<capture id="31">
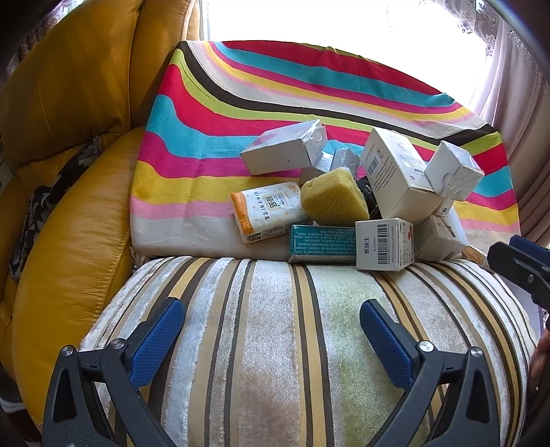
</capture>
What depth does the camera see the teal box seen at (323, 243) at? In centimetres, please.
18.4 centimetres

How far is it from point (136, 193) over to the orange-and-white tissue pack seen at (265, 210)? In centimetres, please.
16.1 centimetres

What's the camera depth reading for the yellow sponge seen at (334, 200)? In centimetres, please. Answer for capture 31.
17.3 centimetres

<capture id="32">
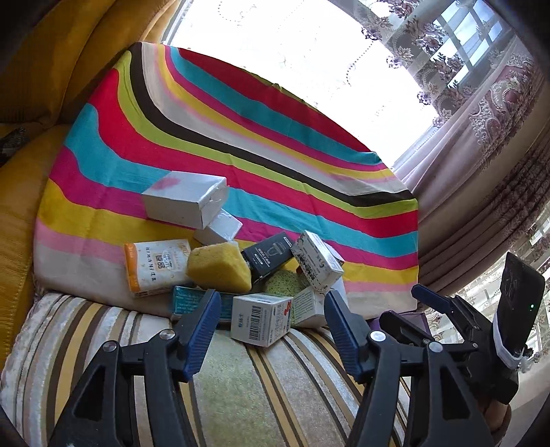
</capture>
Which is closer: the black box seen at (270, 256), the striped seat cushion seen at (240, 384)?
The striped seat cushion

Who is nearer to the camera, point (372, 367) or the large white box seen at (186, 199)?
Point (372, 367)

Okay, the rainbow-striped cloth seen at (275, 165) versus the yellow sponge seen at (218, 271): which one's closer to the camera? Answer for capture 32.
The yellow sponge

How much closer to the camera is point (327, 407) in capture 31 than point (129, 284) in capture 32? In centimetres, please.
9.3 centimetres

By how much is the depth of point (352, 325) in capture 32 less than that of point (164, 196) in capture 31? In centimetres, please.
15.4 centimetres

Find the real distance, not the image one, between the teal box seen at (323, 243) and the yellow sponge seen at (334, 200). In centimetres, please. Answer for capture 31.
3.9 centimetres

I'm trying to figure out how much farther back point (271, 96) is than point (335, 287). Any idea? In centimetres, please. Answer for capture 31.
28.4 centimetres

